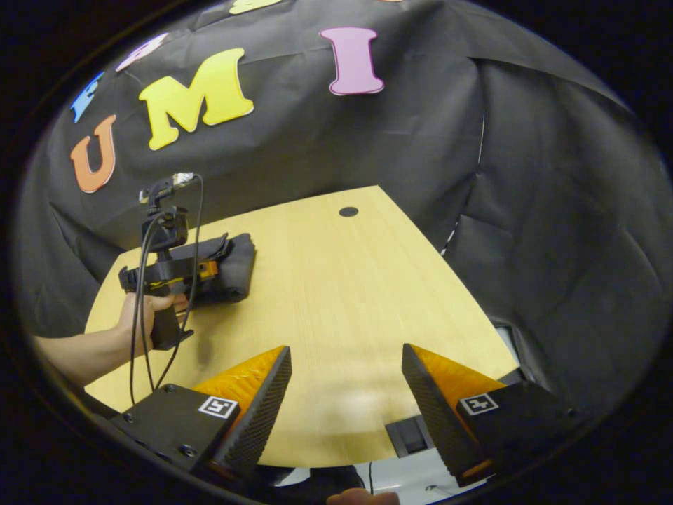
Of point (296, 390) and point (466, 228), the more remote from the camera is point (466, 228).
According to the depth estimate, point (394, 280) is 43.2 cm from the camera.
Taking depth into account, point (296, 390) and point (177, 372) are 26.8 cm apart.
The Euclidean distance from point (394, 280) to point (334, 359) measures 20.8 cm.
